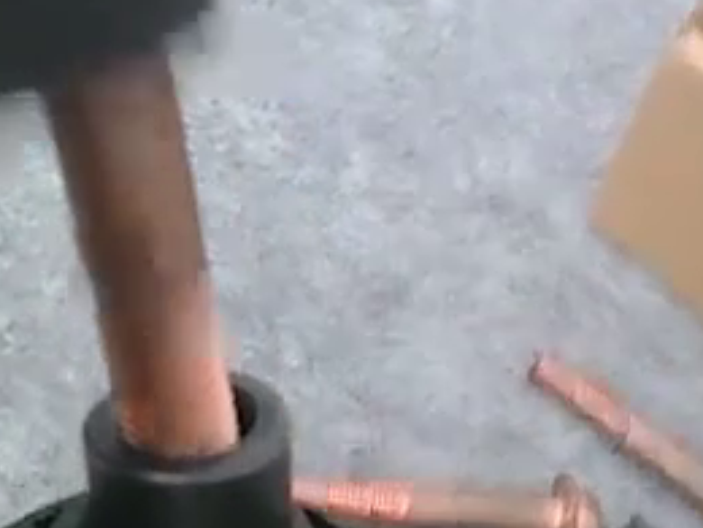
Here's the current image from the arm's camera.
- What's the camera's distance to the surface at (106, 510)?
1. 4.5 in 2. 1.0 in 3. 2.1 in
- 1. 4.5 in
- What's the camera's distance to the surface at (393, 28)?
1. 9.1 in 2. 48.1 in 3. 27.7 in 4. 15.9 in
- 4. 15.9 in
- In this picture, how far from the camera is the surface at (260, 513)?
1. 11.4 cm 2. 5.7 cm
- 1. 11.4 cm
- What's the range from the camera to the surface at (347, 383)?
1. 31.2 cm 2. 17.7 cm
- 1. 31.2 cm
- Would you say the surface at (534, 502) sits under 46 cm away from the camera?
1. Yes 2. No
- 1. Yes
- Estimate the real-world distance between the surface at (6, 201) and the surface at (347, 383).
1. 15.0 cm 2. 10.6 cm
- 2. 10.6 cm
